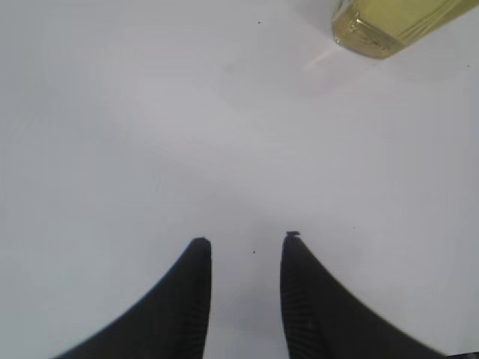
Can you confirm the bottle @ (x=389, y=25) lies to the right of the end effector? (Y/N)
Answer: Y.
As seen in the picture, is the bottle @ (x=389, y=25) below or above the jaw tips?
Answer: Above.
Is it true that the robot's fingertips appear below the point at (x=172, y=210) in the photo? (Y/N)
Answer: Y.
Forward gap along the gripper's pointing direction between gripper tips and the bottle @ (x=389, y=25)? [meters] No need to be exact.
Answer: 0.18
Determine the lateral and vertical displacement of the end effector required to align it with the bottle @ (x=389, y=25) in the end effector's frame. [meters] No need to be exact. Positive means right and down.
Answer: 0.10, -0.07
